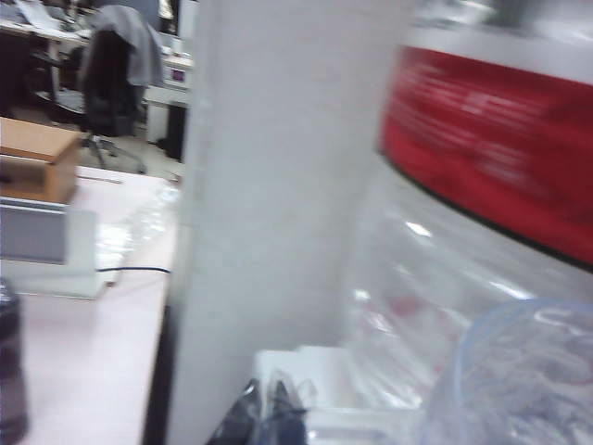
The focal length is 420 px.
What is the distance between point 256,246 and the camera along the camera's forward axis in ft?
1.243

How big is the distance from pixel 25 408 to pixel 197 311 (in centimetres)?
25.3

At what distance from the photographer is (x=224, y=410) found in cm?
46.1

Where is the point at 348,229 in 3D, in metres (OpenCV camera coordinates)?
(0.041, 0.005, 0.382)

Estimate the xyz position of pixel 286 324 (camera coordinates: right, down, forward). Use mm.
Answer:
(-17, 99, 416)

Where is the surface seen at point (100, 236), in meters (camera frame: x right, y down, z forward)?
(-0.421, 0.027, 0.872)

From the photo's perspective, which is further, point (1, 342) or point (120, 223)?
point (120, 223)

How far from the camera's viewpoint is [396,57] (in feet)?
1.101

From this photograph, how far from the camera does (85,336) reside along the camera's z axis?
633mm

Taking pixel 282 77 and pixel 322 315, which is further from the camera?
pixel 322 315

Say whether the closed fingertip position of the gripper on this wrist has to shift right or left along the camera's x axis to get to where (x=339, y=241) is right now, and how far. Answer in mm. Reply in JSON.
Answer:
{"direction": "right", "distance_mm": 42}

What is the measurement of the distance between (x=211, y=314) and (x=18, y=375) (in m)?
0.230

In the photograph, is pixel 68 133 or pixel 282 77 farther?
pixel 68 133

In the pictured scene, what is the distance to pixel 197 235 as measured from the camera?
0.371m

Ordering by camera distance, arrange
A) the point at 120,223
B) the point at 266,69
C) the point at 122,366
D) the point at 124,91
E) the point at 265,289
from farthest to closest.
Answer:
the point at 124,91, the point at 120,223, the point at 122,366, the point at 265,289, the point at 266,69

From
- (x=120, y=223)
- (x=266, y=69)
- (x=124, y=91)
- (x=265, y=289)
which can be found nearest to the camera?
(x=266, y=69)

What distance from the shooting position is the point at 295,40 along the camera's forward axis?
1.055 ft

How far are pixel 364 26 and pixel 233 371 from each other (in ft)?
1.137

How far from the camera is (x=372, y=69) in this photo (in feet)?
1.102

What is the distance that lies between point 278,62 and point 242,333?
25.4cm

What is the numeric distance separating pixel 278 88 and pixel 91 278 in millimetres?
535

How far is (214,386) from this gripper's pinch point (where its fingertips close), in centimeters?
38.6

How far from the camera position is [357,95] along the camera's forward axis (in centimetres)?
34.1

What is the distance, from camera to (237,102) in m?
0.333

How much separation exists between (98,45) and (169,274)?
91.18 inches

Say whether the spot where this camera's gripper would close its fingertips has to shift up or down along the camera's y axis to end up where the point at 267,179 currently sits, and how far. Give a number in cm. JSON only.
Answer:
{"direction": "up", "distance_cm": 7.6}

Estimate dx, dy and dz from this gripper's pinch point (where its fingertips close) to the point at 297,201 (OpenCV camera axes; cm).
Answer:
(0.4, -5.7, 27.2)
